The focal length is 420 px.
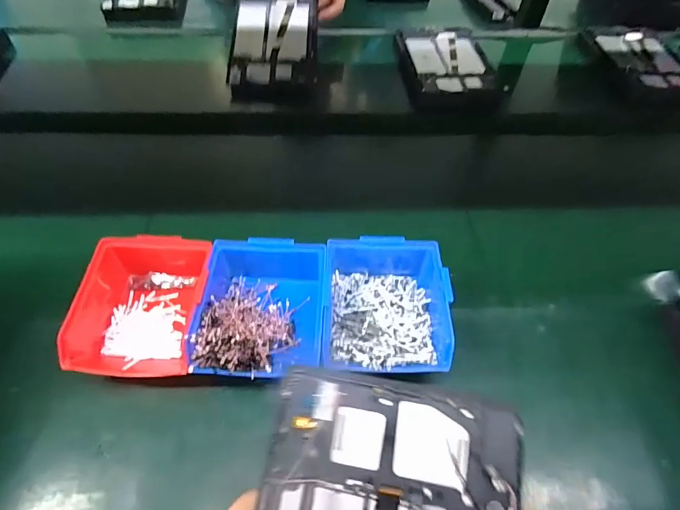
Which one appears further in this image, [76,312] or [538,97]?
[538,97]

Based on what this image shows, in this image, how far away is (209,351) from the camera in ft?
1.273

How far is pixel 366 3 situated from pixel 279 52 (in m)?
0.330

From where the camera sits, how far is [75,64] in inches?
35.76

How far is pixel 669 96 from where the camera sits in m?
0.776

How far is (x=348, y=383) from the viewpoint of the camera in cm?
27.0

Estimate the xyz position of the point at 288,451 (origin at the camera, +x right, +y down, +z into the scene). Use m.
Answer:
(-0.031, 0.118, 0.252)

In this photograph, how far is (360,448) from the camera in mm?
255

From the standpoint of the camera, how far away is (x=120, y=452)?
38.6 centimetres

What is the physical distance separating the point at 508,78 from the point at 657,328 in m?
0.719

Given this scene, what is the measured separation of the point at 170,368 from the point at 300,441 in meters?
0.224

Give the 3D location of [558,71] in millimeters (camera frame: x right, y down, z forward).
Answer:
(613, -514, 1155)

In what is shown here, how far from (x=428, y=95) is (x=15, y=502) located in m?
0.746

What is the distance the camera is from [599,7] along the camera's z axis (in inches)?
40.85

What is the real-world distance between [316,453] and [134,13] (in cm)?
95.2

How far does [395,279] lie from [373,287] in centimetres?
3.2

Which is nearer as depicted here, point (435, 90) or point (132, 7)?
point (435, 90)

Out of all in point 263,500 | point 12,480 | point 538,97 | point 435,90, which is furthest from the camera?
point 538,97

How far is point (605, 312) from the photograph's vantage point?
0.486 m

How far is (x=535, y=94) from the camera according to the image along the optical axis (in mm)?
1233

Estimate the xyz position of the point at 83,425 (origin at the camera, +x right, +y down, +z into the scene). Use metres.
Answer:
(-0.241, 0.160, 0.395)

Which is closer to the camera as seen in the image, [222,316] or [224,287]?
[222,316]

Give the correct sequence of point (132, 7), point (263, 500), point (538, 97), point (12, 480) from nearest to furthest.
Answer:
point (263, 500)
point (12, 480)
point (132, 7)
point (538, 97)
